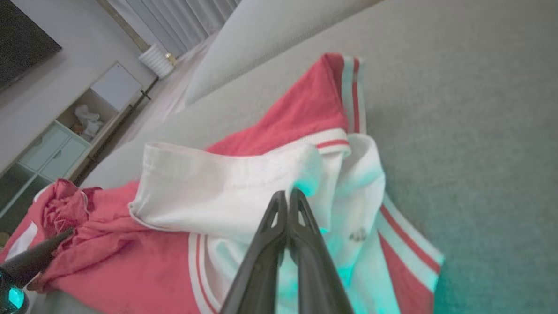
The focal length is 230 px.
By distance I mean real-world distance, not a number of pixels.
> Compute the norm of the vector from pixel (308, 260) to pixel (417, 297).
They're about 2.2 inches apart.
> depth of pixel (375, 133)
6.0 inches.
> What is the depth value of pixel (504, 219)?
It's 3.6 inches away.
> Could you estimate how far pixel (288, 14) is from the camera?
Depth: 22.0 inches.
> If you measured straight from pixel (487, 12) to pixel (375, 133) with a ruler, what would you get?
5.5 inches
